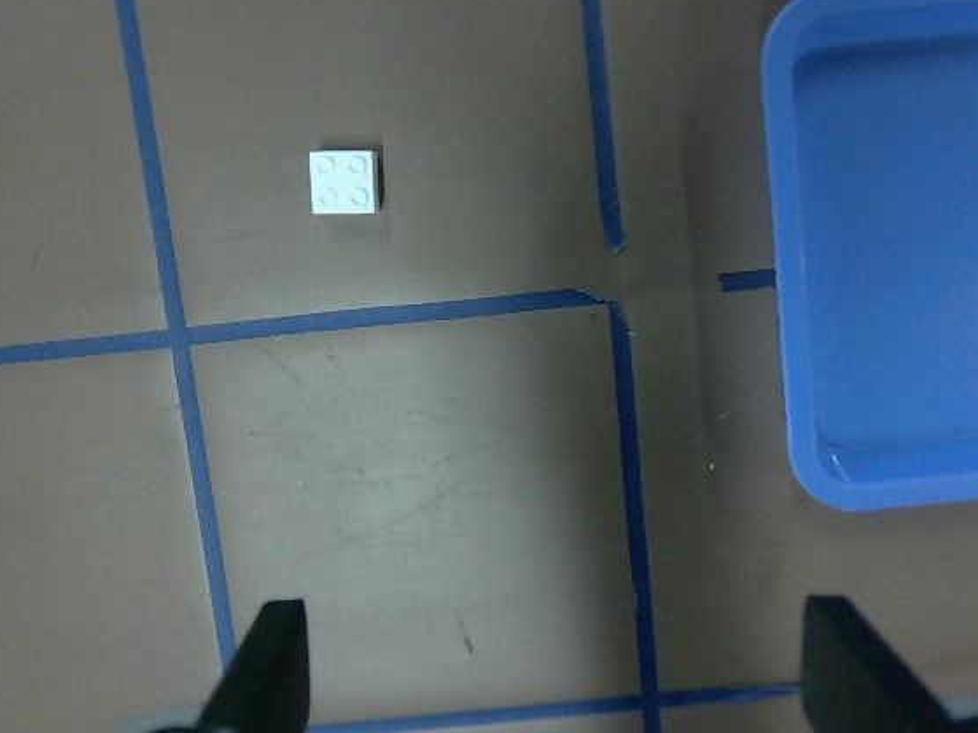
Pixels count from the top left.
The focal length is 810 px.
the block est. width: 41 millimeters.
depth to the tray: 456 millimeters.
